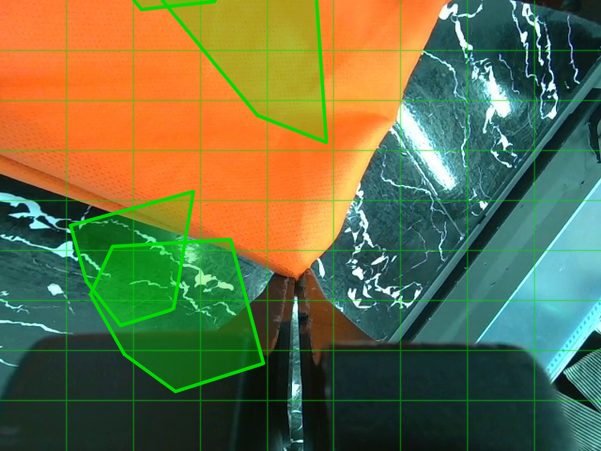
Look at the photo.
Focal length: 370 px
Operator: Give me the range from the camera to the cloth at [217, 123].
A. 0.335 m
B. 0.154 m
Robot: B. 0.154 m
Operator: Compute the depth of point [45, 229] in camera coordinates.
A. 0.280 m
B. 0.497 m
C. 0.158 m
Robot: C. 0.158 m
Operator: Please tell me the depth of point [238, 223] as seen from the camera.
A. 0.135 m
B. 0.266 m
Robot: A. 0.135 m
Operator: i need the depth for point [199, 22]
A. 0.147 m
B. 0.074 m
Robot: A. 0.147 m
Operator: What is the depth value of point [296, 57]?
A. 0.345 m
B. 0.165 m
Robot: B. 0.165 m
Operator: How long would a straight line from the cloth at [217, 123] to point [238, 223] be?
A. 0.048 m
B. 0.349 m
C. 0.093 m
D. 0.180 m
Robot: A. 0.048 m
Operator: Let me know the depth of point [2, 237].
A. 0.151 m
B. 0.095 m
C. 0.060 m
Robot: A. 0.151 m
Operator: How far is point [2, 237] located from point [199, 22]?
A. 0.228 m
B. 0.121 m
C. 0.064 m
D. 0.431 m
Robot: B. 0.121 m
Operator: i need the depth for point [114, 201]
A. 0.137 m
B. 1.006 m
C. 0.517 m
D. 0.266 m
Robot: A. 0.137 m
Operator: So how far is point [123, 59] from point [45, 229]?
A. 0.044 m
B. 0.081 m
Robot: B. 0.081 m
